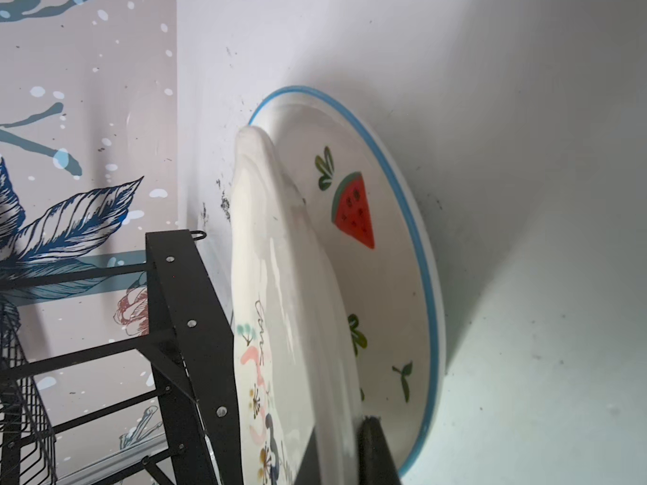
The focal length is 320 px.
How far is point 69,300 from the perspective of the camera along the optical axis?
622mm

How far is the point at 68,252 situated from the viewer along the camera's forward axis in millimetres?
576

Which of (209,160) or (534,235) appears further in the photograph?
(209,160)

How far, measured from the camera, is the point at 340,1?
17.7cm

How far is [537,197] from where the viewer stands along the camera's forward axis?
106 mm

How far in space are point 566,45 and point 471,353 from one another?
0.111m

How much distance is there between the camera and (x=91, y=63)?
459 mm

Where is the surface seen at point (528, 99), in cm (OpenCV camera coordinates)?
(7.0, -4.6, 10.5)

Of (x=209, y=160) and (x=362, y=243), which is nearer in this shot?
(x=362, y=243)

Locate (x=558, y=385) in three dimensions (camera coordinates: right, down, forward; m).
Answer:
(0.084, 0.048, 0.106)

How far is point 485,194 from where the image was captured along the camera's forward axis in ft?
0.398

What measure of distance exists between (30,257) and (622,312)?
0.728 meters

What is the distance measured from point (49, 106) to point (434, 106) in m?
0.542

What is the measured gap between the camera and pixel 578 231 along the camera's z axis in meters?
0.097

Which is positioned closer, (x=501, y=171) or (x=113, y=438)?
(x=501, y=171)

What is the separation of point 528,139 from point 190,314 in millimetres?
332

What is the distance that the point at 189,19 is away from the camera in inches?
15.62
